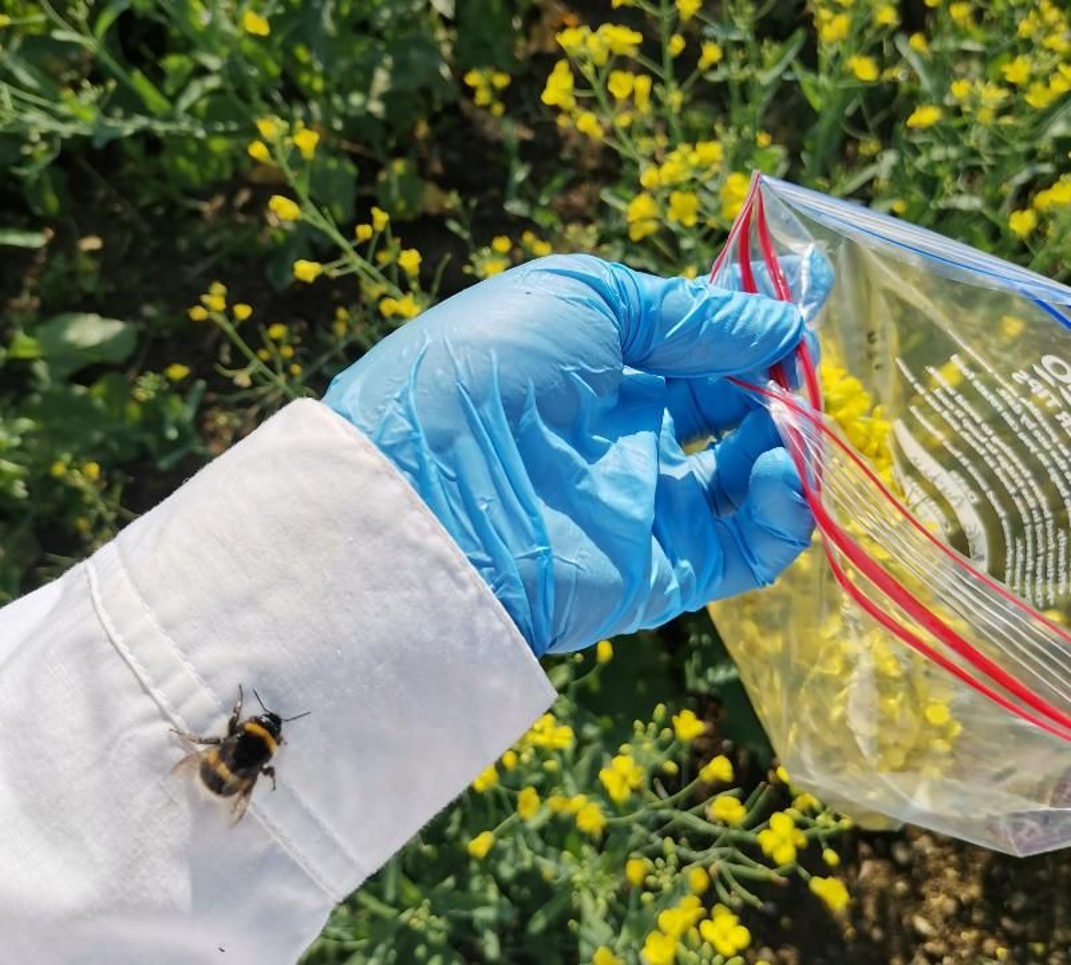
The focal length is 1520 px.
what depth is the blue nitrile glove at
Close to 443 millimetres.
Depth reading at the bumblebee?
Its depth is about 339 millimetres.
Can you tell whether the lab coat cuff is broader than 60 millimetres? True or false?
True.
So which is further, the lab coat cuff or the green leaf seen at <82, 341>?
Probably the green leaf.
